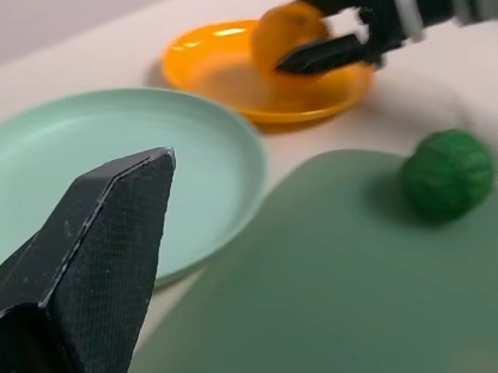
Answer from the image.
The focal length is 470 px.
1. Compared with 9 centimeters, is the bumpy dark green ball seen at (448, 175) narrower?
Yes
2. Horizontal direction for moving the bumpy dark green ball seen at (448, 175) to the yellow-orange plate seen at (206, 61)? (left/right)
Left
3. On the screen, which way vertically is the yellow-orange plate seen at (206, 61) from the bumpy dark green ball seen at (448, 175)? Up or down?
Up
